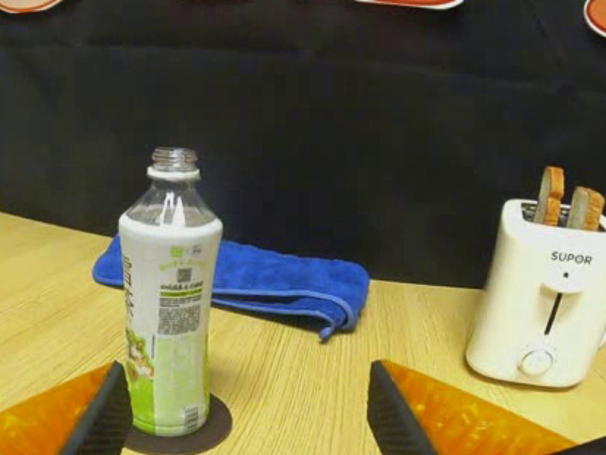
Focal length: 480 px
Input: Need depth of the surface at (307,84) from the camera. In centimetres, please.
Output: The surface at (307,84) sits 50.4 cm from the camera.
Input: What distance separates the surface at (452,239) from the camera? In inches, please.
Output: Along the camera's viewing axis, the surface at (452,239) is 21.7 in out.
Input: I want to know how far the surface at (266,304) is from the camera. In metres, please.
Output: From the viewpoint of this photo, the surface at (266,304) is 0.482 m away.
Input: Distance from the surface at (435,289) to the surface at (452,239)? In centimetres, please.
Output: The surface at (435,289) lies at a distance from the surface at (452,239) of about 8.5 cm.
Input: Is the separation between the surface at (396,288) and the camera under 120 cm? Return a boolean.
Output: true
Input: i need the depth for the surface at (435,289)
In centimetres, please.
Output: The surface at (435,289) sits 59.4 cm from the camera.
